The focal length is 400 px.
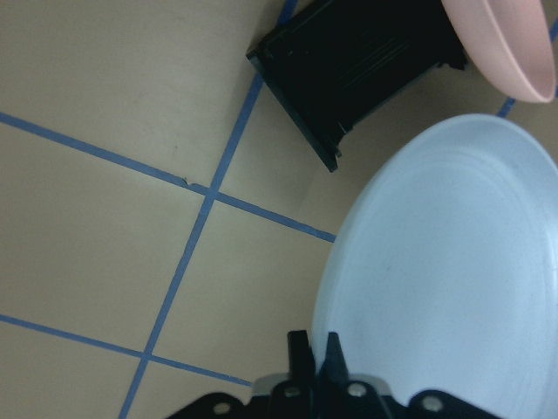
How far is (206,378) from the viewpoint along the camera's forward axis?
50.9 centimetres

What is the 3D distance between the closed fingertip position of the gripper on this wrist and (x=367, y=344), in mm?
50

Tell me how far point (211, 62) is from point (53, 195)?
208mm

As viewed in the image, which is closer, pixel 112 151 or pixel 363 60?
pixel 363 60

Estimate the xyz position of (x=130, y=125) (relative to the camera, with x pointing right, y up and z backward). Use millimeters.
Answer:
(-144, 82, -387)

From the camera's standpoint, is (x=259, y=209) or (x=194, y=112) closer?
(x=194, y=112)

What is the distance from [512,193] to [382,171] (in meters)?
0.097

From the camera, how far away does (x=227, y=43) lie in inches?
14.34

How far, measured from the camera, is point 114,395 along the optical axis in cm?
50.6

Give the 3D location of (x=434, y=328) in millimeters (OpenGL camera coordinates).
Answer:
(86, -66, -226)

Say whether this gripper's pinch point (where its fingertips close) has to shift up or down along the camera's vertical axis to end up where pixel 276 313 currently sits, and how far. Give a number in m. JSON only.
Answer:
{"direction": "down", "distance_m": 0.065}

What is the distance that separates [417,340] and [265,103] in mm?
258

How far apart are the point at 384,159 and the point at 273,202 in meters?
0.126

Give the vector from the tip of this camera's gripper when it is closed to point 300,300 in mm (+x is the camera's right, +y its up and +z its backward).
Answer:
(10, -48, -318)

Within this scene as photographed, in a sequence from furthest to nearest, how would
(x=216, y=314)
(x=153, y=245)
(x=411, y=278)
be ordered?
(x=216, y=314)
(x=153, y=245)
(x=411, y=278)

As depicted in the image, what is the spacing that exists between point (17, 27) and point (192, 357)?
0.386m

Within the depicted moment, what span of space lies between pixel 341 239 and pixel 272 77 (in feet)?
0.773

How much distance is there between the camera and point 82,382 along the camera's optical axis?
49.3 cm

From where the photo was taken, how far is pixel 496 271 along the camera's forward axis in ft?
0.773

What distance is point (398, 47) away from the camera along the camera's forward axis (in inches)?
14.18

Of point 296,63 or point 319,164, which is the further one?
point 319,164

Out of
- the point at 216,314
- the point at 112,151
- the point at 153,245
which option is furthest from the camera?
the point at 216,314

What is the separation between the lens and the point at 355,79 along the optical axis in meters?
0.367

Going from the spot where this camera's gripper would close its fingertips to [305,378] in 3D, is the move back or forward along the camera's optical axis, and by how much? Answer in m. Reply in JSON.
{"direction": "back", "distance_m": 0.038}

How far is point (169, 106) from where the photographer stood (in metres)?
0.383

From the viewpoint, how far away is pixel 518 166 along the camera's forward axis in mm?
218

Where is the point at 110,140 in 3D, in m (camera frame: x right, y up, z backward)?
(-0.166, 0.068, -0.392)
